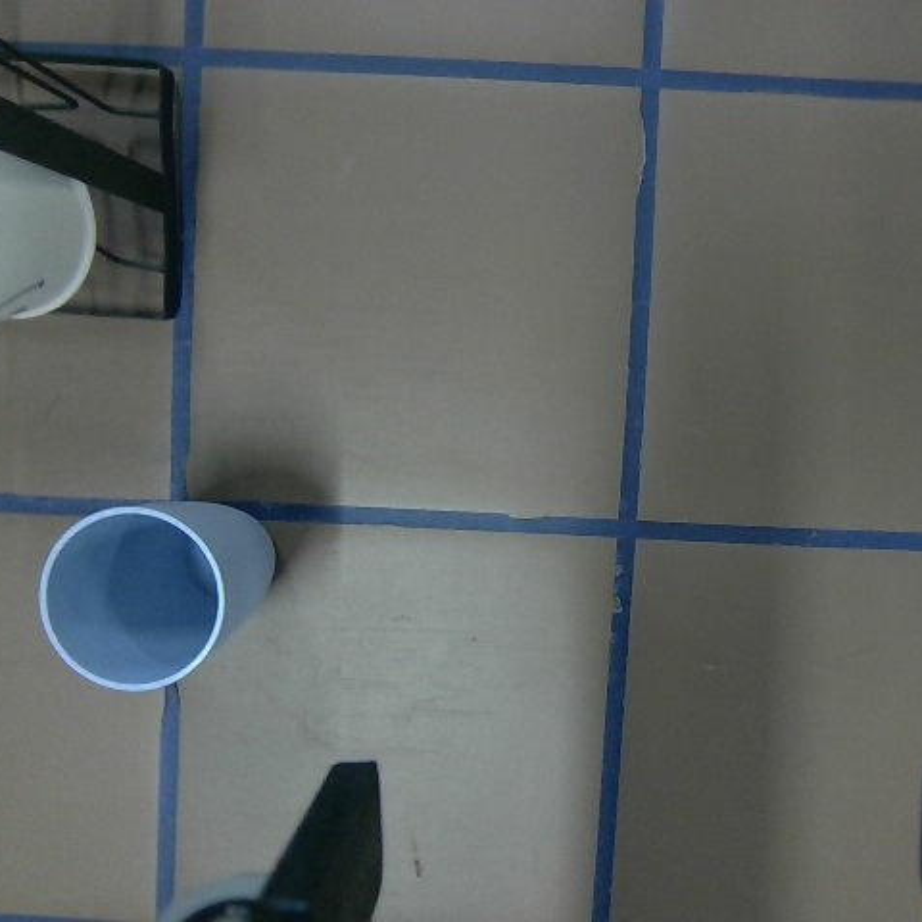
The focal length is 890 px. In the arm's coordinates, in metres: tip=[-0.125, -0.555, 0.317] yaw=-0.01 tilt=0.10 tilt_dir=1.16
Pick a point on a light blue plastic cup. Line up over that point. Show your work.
Light blue plastic cup: at (150, 584)
Going straight down, the gripper lands at: (580, 559)
Gap right in the picture ~ -0.221 m
Gap up in the picture ~ -0.004 m
Picture right, in the arm's axes = (cos(yaw), sin(yaw)) = (cos(-0.01), sin(-0.01)) = (1.000, -0.010)
Picture up, in the arm's axes = (-sin(yaw), cos(yaw)) = (0.010, 1.000)
Move = gap right * picture right + gap up * picture up = -0.221 * (1.000, -0.010) + (-0.004) * (0.010, 1.000) = (-0.221, -0.002) m
New position = tip + move = (-0.125, -0.555) + (-0.221, -0.002) = (-0.346, -0.557) m
Distance to move = sqrt((-0.221)**2 + (-0.002)**2) = 0.221 m
Already lined up (within 0.02 m)? 0.221 >= 0.02, so no
